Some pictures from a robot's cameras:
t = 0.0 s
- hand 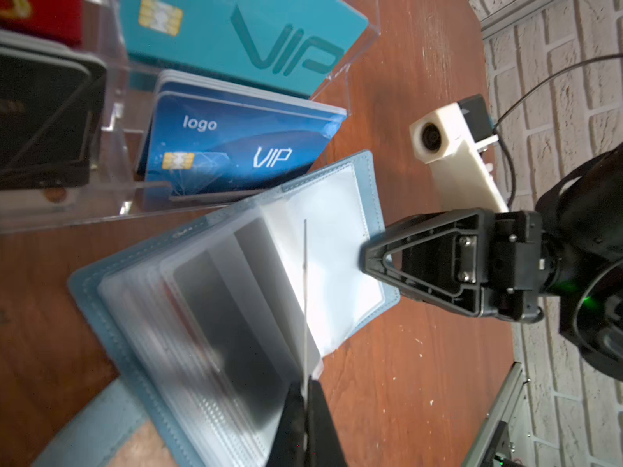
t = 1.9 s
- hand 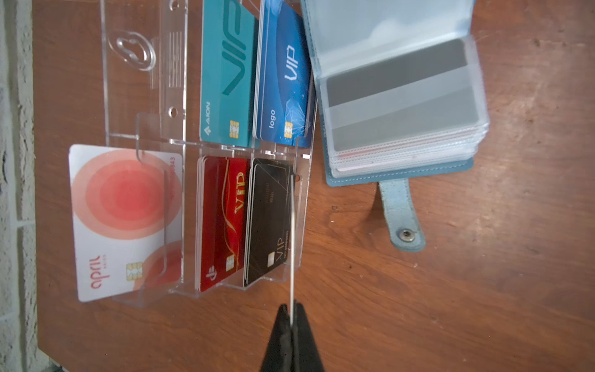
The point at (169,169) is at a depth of 14 cm.
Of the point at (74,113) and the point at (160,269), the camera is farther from the point at (74,113).
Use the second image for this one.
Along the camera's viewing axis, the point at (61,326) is 34 cm out.
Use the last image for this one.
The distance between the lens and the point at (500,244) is 16 cm.
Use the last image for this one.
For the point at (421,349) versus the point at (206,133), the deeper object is the point at (421,349).
